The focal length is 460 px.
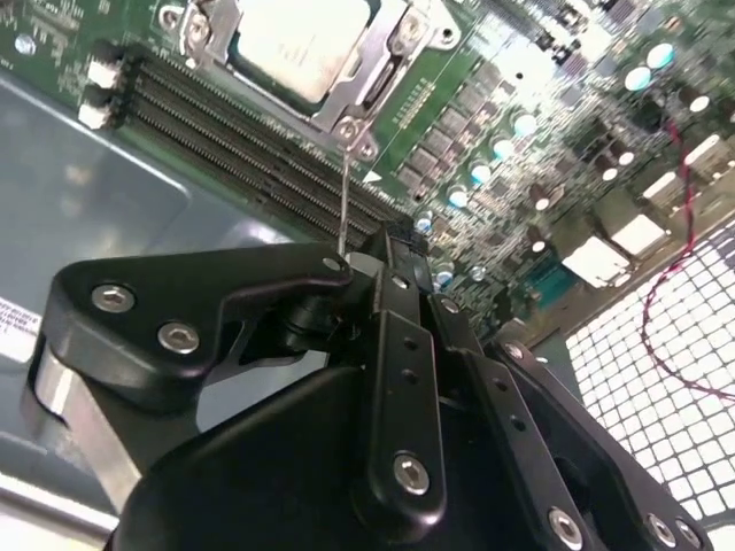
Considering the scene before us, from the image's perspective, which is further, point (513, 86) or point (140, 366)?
point (513, 86)

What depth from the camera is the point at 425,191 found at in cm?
21.0

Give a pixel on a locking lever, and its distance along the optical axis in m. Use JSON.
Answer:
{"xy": [342, 189], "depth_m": 0.211}

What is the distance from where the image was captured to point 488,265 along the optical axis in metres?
0.231

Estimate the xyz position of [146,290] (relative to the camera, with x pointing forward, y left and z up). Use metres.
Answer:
(0.074, 0.035, -0.003)

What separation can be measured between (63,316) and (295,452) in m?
0.038

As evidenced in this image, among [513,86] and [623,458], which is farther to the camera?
[513,86]

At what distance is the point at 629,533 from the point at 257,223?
0.196 metres

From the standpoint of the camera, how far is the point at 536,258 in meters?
0.224

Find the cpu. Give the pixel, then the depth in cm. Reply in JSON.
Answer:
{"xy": [301, 39], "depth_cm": 17.1}

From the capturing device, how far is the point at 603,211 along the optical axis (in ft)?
0.637

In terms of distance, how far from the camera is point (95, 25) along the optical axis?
18.5 cm

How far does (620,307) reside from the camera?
0.609 ft

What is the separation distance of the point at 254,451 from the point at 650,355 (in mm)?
155

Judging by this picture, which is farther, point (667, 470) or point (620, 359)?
point (620, 359)

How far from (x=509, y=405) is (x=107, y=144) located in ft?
0.686

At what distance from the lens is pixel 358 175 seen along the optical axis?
210 mm

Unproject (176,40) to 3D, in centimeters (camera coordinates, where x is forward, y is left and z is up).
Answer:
(18.4, 7.7, 9.5)

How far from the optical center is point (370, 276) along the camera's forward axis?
123 millimetres
